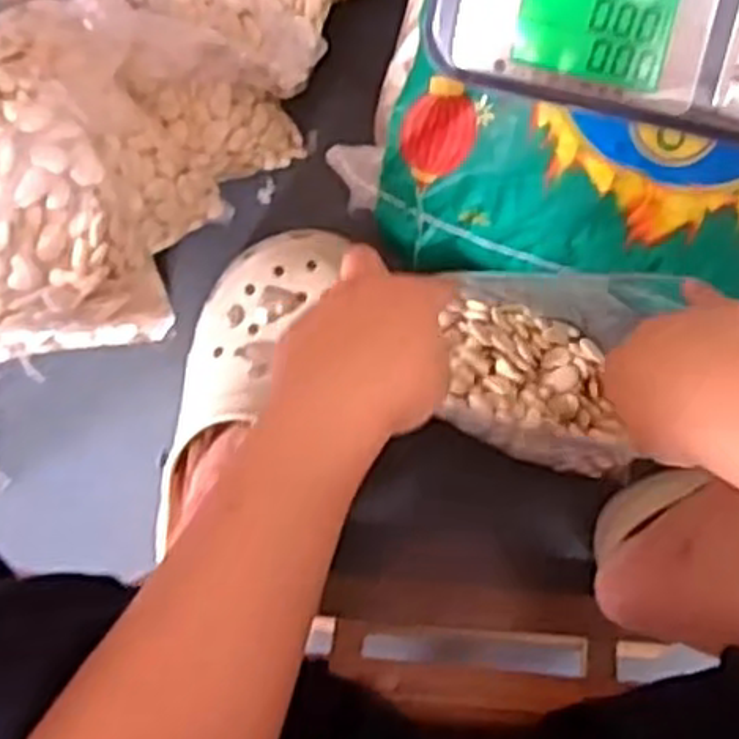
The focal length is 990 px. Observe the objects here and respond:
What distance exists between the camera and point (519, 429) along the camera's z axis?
2.230 ft

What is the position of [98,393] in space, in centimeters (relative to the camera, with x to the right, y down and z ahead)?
(-18.7, 1.2, 77.0)

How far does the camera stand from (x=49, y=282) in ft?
1.874

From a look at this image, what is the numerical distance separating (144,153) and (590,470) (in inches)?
14.39

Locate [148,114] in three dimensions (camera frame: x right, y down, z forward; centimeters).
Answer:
(-14.1, -16.9, 66.9)

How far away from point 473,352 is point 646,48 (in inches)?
9.71

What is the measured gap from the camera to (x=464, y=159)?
24.21 inches

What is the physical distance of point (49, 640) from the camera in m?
0.407

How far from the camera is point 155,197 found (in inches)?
25.43

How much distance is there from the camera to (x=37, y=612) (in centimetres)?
40.5

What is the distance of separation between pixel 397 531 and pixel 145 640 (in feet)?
1.135

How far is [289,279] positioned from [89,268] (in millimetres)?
143

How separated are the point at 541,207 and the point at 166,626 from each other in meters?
0.334

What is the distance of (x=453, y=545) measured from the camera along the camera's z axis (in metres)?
0.727

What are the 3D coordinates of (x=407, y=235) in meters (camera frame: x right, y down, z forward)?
(0.027, -0.092, 0.677)

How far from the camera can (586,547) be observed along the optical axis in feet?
2.358

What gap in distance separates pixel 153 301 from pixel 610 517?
0.345 metres

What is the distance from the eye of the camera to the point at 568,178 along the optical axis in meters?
0.590
